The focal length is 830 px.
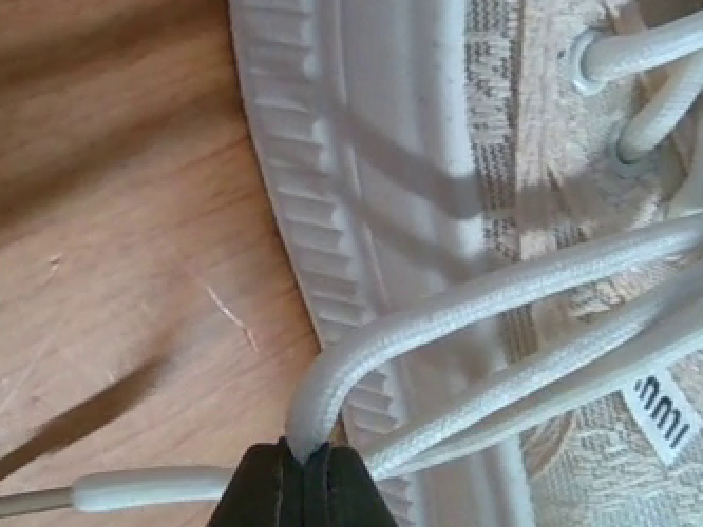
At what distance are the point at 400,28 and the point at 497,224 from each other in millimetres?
30

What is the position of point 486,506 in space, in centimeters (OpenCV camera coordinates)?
(2.2, 4.1, 14.3)

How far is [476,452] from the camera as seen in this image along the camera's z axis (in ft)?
0.45

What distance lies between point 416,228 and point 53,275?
0.182 ft

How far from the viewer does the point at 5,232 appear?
118 mm

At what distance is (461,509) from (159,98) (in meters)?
0.09

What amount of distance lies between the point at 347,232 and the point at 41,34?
0.05m

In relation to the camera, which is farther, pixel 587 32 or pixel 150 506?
pixel 150 506

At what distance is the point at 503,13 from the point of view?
0.10 meters

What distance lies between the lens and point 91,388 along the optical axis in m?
0.13

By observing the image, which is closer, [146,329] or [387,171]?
[387,171]

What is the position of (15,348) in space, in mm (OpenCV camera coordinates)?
(-51, 13, 124)

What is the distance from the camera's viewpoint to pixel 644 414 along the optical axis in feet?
0.42

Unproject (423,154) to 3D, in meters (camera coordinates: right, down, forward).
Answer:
(0.010, -0.015, 0.112)

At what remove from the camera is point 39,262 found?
122mm

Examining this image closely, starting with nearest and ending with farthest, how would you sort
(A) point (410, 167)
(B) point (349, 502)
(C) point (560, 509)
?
(B) point (349, 502) → (A) point (410, 167) → (C) point (560, 509)

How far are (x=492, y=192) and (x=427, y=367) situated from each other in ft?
0.11

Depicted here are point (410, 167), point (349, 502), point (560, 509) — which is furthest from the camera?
point (560, 509)

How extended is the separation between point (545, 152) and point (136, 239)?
6.5 centimetres

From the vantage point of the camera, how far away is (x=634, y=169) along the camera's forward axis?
0.12 metres

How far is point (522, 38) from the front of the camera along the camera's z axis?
0.343 ft

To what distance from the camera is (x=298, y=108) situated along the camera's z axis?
12.2cm

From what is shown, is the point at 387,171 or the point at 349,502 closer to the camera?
the point at 349,502
